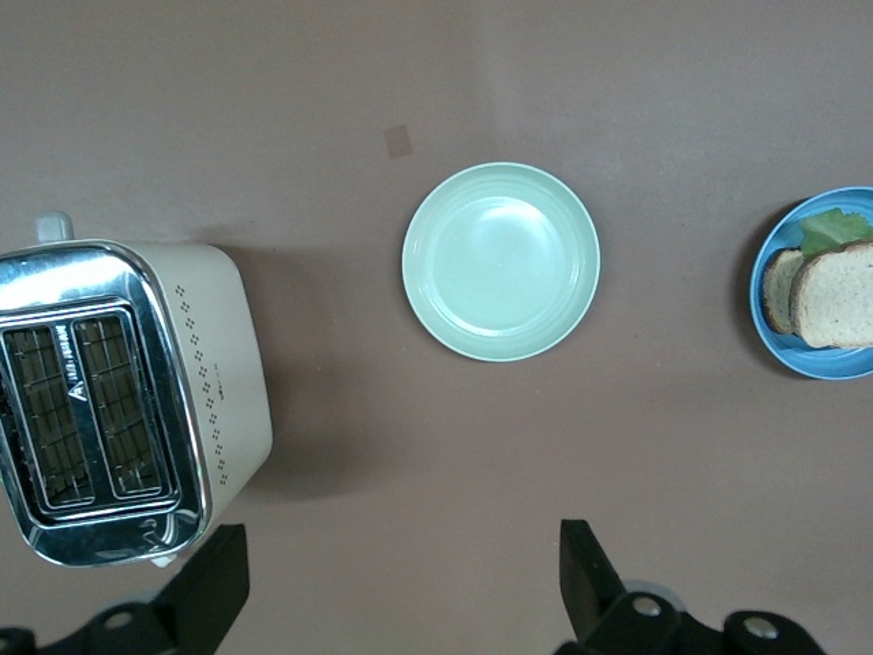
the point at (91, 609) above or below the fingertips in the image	below
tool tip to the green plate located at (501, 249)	16 inches
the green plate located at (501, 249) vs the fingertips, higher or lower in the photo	higher
